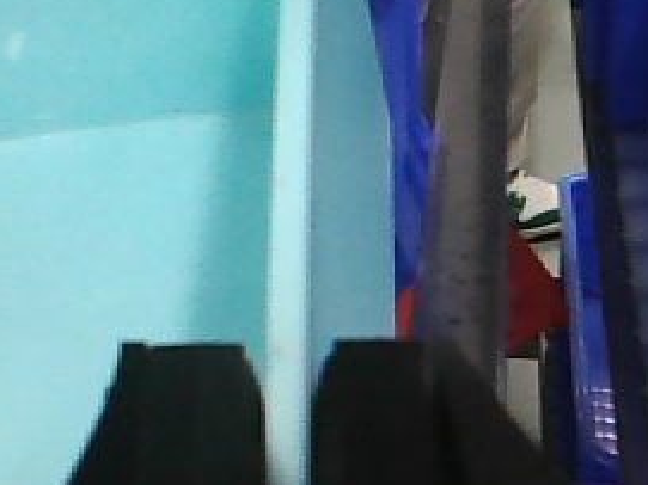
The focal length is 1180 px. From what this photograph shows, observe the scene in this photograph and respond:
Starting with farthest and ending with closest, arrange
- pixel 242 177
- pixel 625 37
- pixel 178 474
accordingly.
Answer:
1. pixel 625 37
2. pixel 242 177
3. pixel 178 474

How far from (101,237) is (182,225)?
1.7 cm

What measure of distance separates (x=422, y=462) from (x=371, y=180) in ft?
0.449

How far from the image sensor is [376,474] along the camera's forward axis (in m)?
0.097

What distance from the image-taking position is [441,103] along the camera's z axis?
0.668 meters

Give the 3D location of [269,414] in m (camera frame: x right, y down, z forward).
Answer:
(-0.005, 0.015, 0.106)

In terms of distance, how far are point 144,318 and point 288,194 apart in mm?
87

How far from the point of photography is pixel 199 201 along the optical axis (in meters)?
0.242

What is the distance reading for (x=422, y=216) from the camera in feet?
1.952

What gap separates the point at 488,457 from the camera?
0.097 meters

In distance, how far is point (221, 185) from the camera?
24.5 cm

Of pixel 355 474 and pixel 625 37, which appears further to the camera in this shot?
pixel 625 37

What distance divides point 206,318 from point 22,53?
8.4cm

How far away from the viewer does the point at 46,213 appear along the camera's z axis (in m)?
0.252

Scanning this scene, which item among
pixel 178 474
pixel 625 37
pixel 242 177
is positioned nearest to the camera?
pixel 178 474

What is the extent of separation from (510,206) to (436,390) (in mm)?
520

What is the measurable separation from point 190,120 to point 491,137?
0.415 meters

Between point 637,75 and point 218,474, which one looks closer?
point 218,474

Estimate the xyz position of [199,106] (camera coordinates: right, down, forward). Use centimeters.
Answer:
(-2.8, -3.0, 25.7)

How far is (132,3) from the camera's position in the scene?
24.9 centimetres

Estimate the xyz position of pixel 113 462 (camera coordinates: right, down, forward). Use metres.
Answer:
(-0.017, 0.017, 0.096)

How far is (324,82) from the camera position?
168mm
